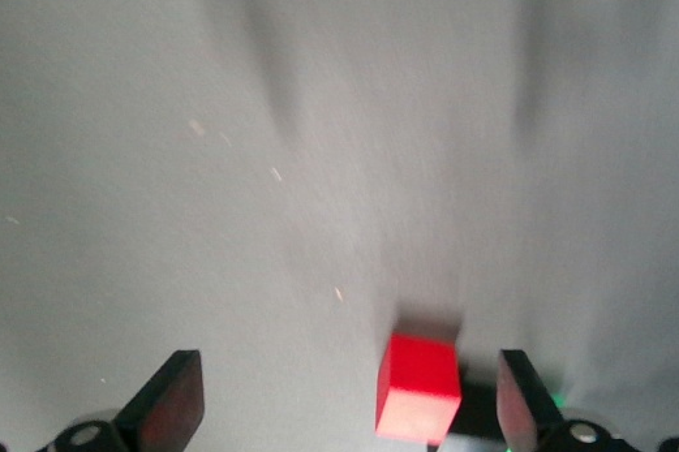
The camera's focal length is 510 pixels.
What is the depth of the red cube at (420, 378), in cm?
25.5
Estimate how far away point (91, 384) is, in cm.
28.4
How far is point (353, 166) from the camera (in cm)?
20.7
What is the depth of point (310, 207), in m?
0.22
